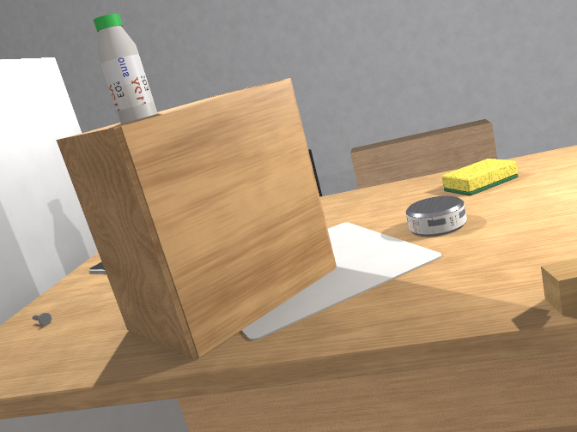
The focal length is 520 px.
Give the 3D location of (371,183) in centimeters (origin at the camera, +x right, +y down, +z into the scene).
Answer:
(34.8, -13.9, 219.0)

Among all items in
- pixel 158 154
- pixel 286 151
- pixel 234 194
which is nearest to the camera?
pixel 158 154

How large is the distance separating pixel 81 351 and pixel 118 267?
0.444 feet

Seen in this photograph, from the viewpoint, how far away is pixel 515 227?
2.332 feet

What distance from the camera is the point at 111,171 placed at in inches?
21.69

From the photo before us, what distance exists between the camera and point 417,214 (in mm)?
757

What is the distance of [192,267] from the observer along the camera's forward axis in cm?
57.1

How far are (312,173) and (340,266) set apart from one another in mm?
139

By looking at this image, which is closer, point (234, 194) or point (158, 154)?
point (158, 154)

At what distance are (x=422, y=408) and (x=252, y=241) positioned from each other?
3.841ft

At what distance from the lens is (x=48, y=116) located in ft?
3.54

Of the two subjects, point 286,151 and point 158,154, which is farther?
point 286,151

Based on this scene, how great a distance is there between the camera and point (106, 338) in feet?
2.30

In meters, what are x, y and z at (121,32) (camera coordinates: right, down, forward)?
(-0.192, -0.212, 0.599)

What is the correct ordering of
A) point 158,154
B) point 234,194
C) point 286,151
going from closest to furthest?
point 158,154
point 234,194
point 286,151

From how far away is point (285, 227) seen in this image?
0.66 meters

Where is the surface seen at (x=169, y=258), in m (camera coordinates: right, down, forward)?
(-0.126, 0.045, 0.551)

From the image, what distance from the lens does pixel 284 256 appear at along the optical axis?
0.66m

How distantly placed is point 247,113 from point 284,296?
23.2cm

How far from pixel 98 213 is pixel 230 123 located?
0.634 ft

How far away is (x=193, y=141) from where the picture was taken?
0.57 m

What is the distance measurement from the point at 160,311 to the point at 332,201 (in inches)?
21.49
